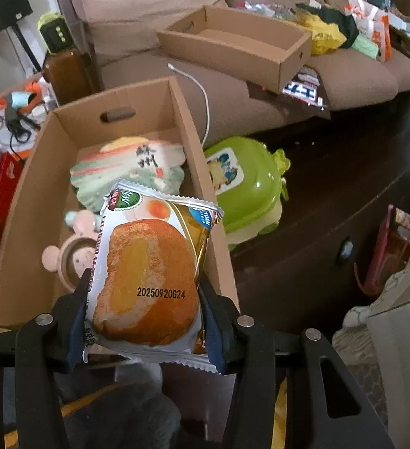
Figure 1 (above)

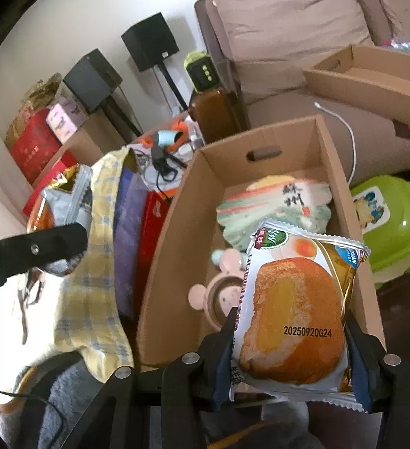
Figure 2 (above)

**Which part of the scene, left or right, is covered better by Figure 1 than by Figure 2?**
right

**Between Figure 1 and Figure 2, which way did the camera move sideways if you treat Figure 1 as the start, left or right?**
left

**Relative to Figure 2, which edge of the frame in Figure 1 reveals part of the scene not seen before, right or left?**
right

